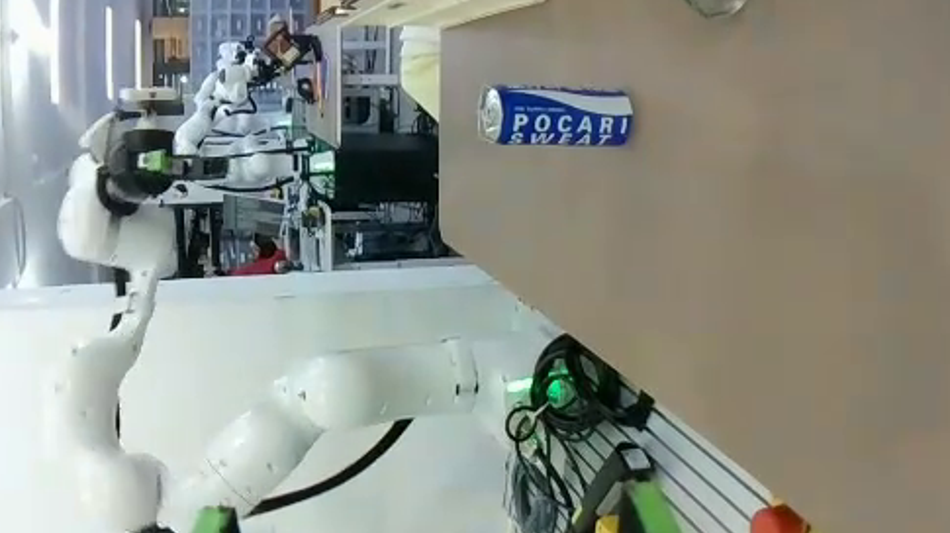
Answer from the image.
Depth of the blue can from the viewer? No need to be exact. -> 22in.
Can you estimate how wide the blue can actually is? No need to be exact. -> 2in.
